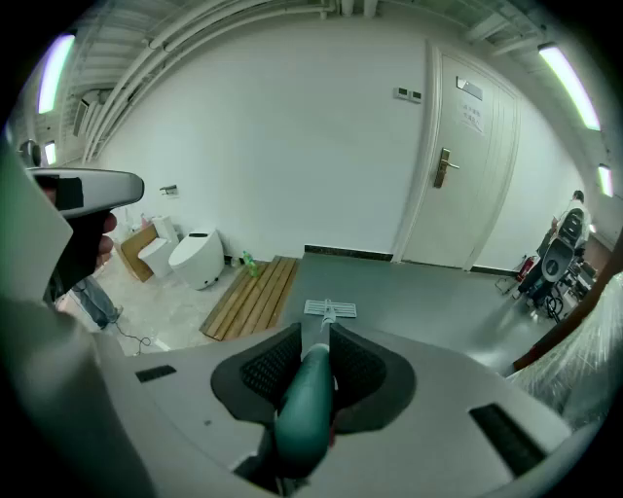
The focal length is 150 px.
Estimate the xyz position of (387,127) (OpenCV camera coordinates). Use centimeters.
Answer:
(62.8, -102.0, 93.8)

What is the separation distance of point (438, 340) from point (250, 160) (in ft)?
7.617

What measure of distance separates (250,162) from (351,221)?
118.9 cm

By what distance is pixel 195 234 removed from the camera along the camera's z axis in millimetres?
1627

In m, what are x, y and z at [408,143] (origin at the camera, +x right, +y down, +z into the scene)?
(0.823, -0.917, 0.968)

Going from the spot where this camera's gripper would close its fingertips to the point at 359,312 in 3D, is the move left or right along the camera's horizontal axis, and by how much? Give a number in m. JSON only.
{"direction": "right", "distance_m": 0.389}

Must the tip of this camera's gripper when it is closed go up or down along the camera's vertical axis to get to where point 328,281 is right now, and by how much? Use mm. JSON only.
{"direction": "down", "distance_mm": 250}

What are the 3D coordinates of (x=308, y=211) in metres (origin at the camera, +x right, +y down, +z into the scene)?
(-0.046, -0.397, 1.487)

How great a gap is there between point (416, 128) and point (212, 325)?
2531 millimetres

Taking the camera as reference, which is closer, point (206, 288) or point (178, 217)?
point (206, 288)

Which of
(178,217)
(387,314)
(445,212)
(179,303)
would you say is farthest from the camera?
(178,217)

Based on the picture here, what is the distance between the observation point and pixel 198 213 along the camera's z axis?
173.2cm

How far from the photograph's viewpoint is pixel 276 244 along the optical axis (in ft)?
5.866

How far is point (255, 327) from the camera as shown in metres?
1.108

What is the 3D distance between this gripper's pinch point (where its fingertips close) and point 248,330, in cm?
127.1

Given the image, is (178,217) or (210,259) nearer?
(210,259)

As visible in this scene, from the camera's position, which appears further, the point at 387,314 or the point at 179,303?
the point at 179,303

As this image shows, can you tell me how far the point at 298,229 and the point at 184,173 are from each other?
169.8cm

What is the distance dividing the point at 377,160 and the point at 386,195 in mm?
326

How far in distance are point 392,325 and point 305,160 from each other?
62.24 inches

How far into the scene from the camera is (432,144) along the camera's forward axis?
904 mm

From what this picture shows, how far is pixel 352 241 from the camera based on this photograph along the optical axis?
158.9cm

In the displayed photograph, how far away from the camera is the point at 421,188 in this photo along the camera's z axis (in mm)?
1133

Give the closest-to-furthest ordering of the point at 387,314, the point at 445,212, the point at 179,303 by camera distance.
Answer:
the point at 387,314 → the point at 445,212 → the point at 179,303

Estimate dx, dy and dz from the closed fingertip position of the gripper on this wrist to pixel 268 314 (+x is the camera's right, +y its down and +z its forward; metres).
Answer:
(-0.383, 0.518, 1.101)

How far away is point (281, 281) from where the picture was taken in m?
1.531

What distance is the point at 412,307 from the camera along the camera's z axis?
3.656 feet
